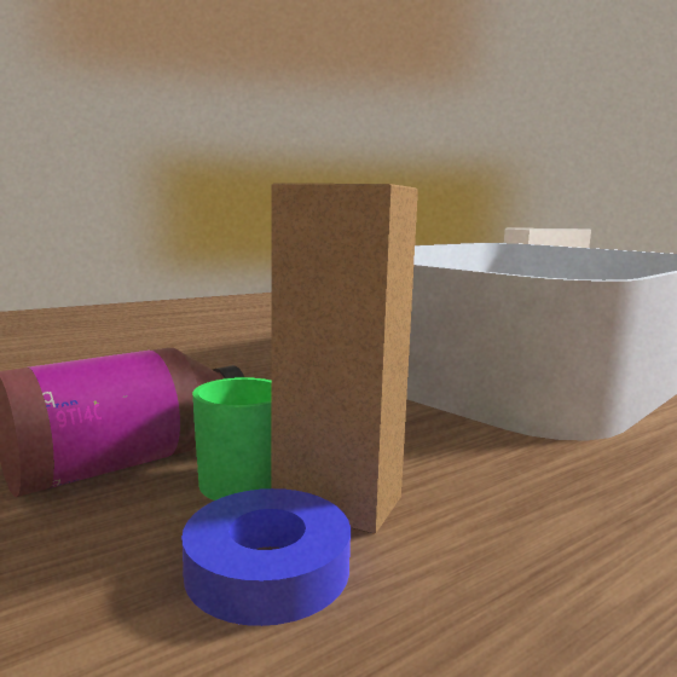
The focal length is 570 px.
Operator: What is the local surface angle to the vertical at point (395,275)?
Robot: 0 deg.
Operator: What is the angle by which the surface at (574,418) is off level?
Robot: 90 deg.
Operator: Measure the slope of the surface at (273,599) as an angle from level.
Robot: 90 deg.
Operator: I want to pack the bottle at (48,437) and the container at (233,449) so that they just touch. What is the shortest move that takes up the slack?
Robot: 0.008 metres.
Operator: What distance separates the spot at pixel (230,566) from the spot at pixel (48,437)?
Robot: 0.126 metres.
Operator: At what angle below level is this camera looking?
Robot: 13 deg.
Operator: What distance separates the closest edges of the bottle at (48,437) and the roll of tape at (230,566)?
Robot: 0.072 metres.
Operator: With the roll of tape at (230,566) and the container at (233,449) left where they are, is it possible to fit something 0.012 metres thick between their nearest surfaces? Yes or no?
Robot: Yes.
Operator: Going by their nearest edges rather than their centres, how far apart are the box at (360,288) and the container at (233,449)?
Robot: 0.004 metres.
